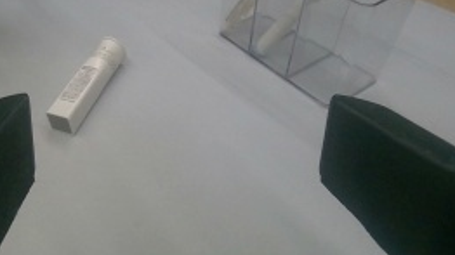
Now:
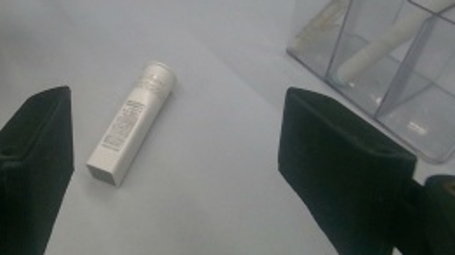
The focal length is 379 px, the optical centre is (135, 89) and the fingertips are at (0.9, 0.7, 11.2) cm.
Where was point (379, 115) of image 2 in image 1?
[289, 76]
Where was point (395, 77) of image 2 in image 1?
[295, 43]
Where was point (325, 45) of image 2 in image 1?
[246, 25]
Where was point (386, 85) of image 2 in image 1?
[290, 51]
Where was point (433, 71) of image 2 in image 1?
[329, 43]
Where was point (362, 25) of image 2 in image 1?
[270, 7]
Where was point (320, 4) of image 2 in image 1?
out of view
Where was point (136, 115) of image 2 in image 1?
[89, 76]
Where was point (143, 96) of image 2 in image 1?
[96, 62]
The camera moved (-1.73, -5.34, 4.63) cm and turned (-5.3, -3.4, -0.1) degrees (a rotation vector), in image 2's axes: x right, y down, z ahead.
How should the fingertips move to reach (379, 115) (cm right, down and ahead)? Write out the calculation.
In image 1: (289, 76)
Lens distortion: small
Without the rotation = (289, 76) rotated by (5.3, 3.4, 0.1) degrees = (317, 40)
Disparity in y = 40 − 115 = -75 px
Pixels from centre = 40 − 89 = -49 px
Depth = (focal length × move down − pixels from centre × move ahead) ÷ disparity = (379 × (-5.34) − (-49) × 4.63) ÷ (-75) = (-2023.86 − (-226.87)) ÷ (-75) = -1796.99 ÷ (-75) = 24.0 cm
Right of the camera = (x − centre x) × depth ÷ focal length = (379 − 135) × 24.0 ÷ 379 = 15.5 cm
Down from the camera = (y − centre y) × depth ÷ focal length = (115 − 89) × 24.0 ÷ 379 = 1.6 cm
Offset = (right, down, depth) − fingertips = (15.5, 1.6, 24.0) − (0.9, 0.7, 11.2) = (14.6, 0.9, 12.8) cm
Between the fingers? no
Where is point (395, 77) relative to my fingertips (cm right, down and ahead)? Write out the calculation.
In image 1: (295, 43)
Lens distortion: small
Without the rotation = (295, 43) rotated by (5.3, 3.4, 0.1) degrees = (325, 5)
Disparity in y = 5 − 77 = -72 px
Pixels from centre = 5 − 89 = -84 px
Depth = (focal length × move down − pixels from centre × move ahead) ÷ disparity = (379 × (-5.34) − (-84) × 4.63) ÷ (-72) = (-2023.86 − (-388.92)) ÷ (-72) = -1634.94 ÷ (-72) = 22.7 cm
Right of the camera ≈ 15.8 cm
Down from the camera ≈ -0.8 cm
Offset = (right, down, depth) − fingertips = (15.8, -0.8, 22.7) − (0.9, 0.7, 11.2) = (14.9, -1.5, 11.5) cm
Between the fingers? no
